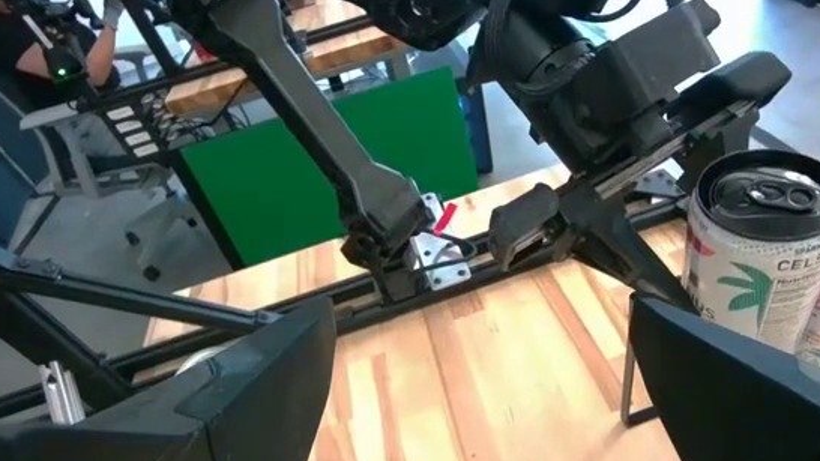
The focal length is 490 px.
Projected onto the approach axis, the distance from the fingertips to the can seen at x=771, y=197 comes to 4 in.
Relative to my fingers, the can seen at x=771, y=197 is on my right.
